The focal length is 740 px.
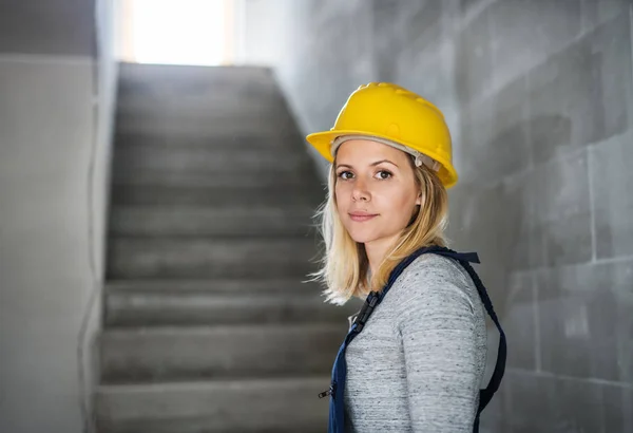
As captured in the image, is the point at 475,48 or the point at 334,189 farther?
the point at 475,48

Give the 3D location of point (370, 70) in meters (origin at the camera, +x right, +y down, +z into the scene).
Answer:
(0.27, -0.71, 3.60)

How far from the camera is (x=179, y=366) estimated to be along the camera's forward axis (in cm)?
310

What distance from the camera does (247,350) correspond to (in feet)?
10.3

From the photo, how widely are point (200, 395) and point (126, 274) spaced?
973 mm

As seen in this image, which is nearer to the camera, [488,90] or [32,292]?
[488,90]

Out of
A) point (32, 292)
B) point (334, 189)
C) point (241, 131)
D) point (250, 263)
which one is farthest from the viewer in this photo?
point (241, 131)

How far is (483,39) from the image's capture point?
233cm

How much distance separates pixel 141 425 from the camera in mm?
2828

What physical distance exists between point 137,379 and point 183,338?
0.81ft

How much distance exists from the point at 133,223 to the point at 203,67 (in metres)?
2.13

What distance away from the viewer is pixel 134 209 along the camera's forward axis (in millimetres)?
3885

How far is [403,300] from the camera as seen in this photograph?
122 cm

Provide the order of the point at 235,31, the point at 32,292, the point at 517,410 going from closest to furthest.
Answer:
the point at 517,410 < the point at 32,292 < the point at 235,31

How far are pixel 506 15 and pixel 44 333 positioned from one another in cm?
199

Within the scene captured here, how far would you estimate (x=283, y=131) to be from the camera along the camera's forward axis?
5.01 m

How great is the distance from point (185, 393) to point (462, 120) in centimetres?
146

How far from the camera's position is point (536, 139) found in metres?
1.99

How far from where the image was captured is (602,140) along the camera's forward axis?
169 cm

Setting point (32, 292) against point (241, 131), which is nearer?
point (32, 292)

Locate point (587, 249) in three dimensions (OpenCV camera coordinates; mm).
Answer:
(645, 79, 1754)

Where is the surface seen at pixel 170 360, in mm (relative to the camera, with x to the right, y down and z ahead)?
(-613, 604, 3088)

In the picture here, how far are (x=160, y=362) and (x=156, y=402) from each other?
275 mm
